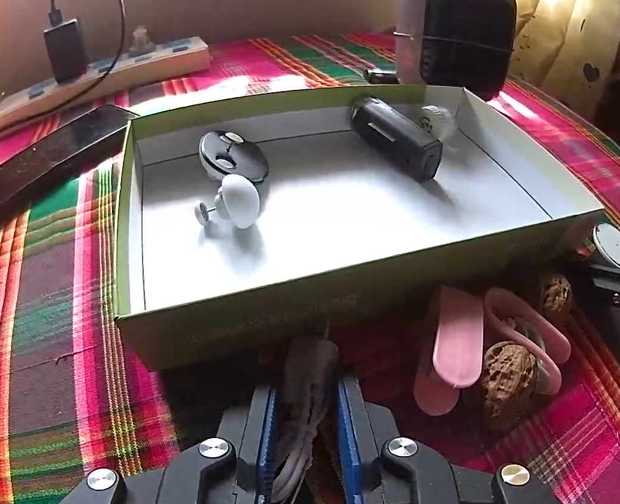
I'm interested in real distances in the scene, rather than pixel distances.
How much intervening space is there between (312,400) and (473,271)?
0.280 ft

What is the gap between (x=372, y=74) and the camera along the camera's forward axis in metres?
0.34

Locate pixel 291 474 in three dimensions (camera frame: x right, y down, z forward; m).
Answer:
(-0.006, 0.067, 0.097)

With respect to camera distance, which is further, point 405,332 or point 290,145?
point 290,145

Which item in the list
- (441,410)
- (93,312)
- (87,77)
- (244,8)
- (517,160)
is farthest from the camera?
(244,8)

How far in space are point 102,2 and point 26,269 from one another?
433mm

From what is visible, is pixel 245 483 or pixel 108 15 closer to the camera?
pixel 245 483

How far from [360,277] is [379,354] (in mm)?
36

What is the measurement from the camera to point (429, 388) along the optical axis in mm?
113

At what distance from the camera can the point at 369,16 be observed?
528 mm

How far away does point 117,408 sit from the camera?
11.4cm

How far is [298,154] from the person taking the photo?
0.735ft

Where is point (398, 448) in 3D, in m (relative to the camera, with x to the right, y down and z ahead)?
(0.021, 0.044, 0.074)

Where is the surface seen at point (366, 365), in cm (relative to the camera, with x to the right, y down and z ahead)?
(2.1, 4.2, 13.2)

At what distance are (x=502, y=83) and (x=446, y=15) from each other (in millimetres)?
92

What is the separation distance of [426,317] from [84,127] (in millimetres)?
276

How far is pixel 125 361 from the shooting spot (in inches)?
5.01

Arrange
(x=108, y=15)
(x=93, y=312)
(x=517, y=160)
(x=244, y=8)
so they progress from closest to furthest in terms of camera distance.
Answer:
(x=93, y=312) → (x=517, y=160) → (x=108, y=15) → (x=244, y=8)

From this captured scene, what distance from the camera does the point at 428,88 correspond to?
24.5 cm

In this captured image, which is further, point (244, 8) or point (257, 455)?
point (244, 8)

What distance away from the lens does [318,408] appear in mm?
112

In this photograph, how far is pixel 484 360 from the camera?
0.11 meters

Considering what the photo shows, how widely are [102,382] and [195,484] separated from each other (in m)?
0.08
